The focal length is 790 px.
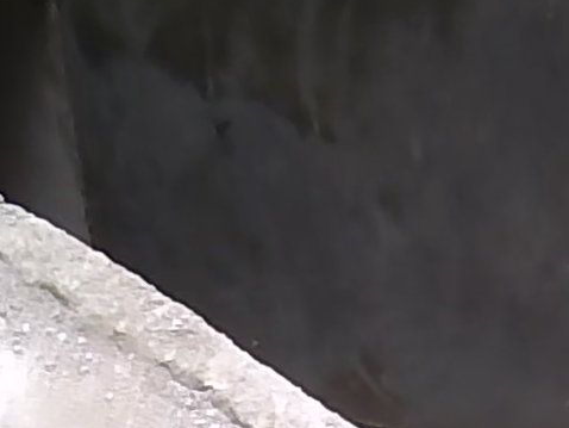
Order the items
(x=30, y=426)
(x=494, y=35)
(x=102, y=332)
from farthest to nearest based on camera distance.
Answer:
(x=494, y=35) > (x=102, y=332) > (x=30, y=426)

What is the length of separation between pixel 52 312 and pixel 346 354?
1445 millimetres

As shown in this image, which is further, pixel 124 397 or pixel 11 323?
pixel 11 323

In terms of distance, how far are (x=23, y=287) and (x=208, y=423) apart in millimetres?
256

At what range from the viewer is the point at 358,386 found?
2.114 meters

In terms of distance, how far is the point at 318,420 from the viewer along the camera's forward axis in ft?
1.994

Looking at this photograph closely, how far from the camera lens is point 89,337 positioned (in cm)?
70.4

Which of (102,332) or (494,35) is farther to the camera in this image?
(494,35)

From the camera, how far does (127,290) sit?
739 mm

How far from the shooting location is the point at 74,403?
0.650 m

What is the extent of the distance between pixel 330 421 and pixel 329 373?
1.551 metres

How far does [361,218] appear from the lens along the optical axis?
6.309 ft

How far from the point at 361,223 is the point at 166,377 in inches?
51.33

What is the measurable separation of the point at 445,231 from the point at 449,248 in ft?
0.126

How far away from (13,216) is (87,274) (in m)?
0.148

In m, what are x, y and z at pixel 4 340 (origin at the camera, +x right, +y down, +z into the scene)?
(-0.253, 0.115, 0.715)

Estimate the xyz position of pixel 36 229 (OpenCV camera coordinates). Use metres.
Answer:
(-0.251, 0.017, 0.813)

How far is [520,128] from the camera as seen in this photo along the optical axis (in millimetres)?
1626

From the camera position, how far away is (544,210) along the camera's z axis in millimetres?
1593

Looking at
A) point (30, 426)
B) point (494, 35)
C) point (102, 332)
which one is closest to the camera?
point (30, 426)

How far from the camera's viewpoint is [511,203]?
5.417 feet

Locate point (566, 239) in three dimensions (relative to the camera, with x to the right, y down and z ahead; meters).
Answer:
(0.567, 0.051, 1.573)
